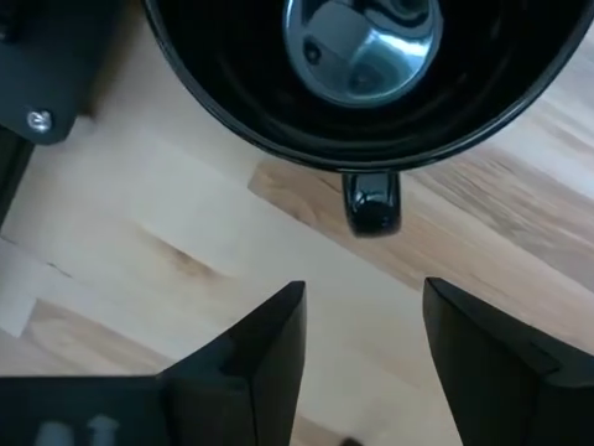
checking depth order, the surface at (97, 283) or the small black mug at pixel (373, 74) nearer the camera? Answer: the small black mug at pixel (373, 74)
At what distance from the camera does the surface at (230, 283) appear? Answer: 20.5 cm
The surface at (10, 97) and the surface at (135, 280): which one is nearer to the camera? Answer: the surface at (10, 97)
